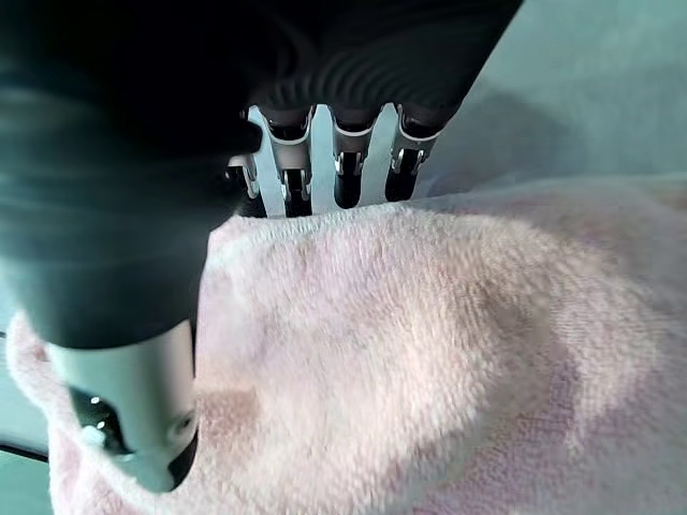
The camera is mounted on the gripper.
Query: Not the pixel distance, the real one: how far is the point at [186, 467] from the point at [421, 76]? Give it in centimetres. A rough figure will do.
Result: Roughly 11 centimetres.
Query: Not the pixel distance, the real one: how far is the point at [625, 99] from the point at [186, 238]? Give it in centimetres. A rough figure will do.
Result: Roughly 21 centimetres.
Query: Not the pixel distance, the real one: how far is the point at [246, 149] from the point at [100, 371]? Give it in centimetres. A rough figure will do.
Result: Roughly 5 centimetres.
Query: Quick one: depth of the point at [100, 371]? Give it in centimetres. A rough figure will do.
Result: Roughly 7 centimetres.
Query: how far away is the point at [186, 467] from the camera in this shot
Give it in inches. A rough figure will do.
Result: Roughly 4 inches.
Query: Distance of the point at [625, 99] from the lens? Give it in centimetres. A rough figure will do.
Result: Roughly 16 centimetres.
